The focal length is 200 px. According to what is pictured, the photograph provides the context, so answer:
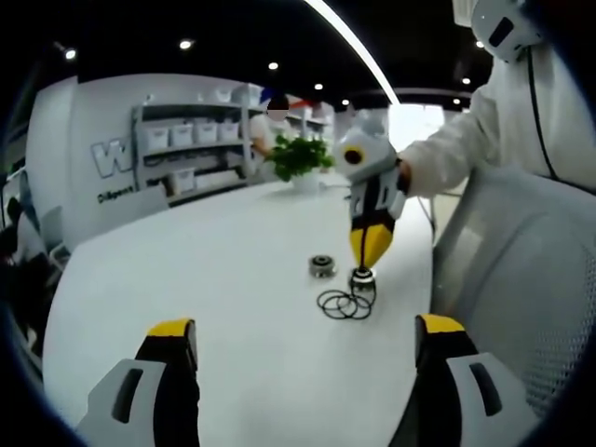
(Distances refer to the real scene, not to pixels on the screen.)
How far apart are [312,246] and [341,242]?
6.3cm

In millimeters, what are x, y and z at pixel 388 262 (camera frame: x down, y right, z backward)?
(60, 150, -317)

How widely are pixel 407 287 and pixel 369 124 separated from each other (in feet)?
0.750

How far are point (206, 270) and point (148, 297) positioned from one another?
12.3 cm

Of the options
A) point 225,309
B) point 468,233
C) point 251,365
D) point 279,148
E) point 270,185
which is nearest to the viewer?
point 251,365

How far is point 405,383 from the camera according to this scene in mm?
116

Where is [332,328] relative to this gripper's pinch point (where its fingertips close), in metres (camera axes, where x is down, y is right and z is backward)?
(0.053, 0.031, -0.082)

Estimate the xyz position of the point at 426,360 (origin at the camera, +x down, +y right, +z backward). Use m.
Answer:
(0.060, 0.056, -0.061)

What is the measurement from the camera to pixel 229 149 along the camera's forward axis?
273.7 centimetres

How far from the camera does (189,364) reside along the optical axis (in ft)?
0.207

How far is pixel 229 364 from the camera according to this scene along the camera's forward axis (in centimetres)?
15.1

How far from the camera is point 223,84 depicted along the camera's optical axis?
2409 millimetres

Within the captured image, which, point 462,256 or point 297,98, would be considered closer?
point 462,256

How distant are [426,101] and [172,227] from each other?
565.5 cm

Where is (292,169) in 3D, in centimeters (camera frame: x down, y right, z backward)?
(-27.8, -4.4, -92.3)

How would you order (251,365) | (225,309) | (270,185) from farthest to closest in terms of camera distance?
(270,185)
(225,309)
(251,365)

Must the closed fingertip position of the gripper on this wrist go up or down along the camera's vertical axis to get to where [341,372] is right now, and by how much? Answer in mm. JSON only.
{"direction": "down", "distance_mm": 72}

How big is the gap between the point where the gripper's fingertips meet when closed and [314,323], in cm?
10.4

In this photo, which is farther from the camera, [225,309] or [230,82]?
[230,82]

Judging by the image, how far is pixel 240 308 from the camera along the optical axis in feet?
0.767

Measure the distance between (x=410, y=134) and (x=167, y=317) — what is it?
5383 millimetres

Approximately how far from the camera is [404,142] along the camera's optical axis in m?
4.128

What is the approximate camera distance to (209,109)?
6.619 ft

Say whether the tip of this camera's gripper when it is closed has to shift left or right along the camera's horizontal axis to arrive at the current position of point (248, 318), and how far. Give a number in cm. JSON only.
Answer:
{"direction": "left", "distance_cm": 6.9}

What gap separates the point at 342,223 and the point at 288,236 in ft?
0.496

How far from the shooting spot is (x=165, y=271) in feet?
1.043

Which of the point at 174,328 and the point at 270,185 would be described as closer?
the point at 174,328
